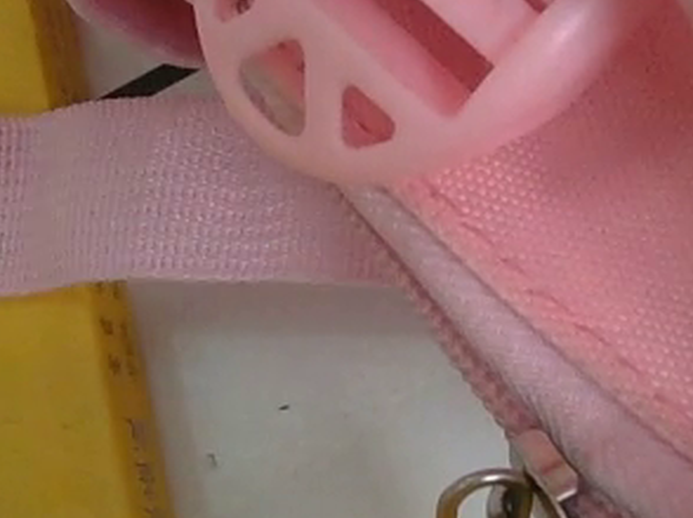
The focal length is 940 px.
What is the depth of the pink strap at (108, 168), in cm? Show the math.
True size ~ 2.3 cm
Endpoints: (107, 101), (112, 278)
Size in the image = sqrt((112 - 107)**2 + (278 - 101)**2) = 177 px
Distance = focal length * true size / size in the image = 940 * 2.3 / 177 = 12.2 cm
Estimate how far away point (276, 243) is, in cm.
11.2
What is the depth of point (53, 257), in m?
0.122
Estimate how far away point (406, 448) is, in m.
0.127
